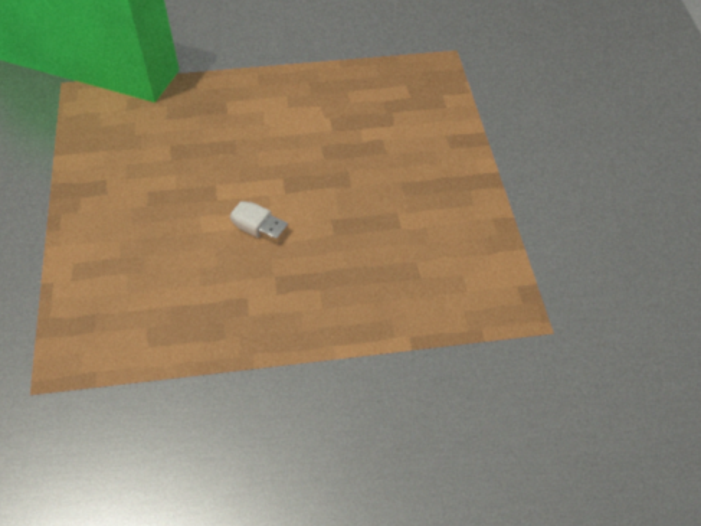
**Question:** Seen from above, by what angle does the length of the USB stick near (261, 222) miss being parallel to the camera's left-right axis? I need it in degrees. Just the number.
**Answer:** 29

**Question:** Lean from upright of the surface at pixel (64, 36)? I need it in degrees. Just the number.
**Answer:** 0

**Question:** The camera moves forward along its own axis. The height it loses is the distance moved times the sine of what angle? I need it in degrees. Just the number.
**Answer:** 53

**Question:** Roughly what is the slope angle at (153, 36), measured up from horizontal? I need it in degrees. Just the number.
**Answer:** 90

